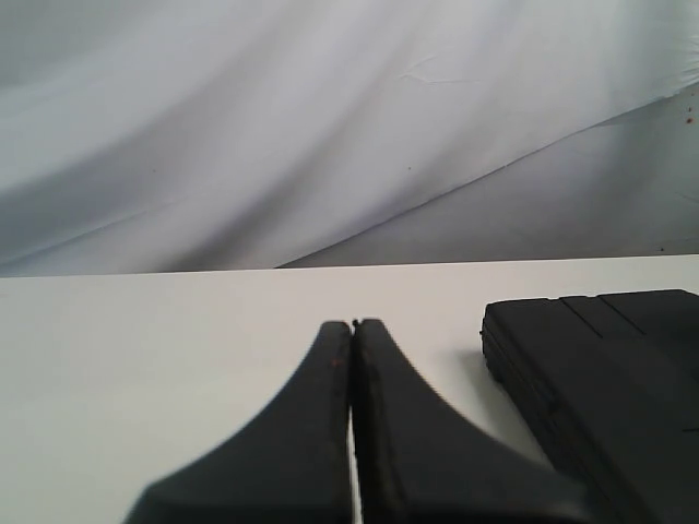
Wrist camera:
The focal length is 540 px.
How far apart, point to point, are the surface at (640, 216) and the surface at (466, 469)?

The distance is about 108.2 cm.

How far apart, point to point, are the surface at (625, 499) and the surface at (257, 453)?

The distance is about 30.2 cm.

How far apart, point to point, are the surface at (583, 372) and the surface at (487, 27)?

The distance is about 63.7 cm.

From the camera's point of view, is the surface at (583, 372) or the surface at (466, 469) farther away?

The surface at (583, 372) is deeper.

How far from the camera would you say the surface at (212, 126) is?

Maybe 87.6 cm.

Tell me how far into the scene the surface at (487, 27) sits, measured from the camera.

It's about 86.3 cm away.

Estimate the camera's range to the surface at (625, 499).

Close to 29.4 cm.

Depth of the surface at (257, 453) from the viewer?

6.6 cm.

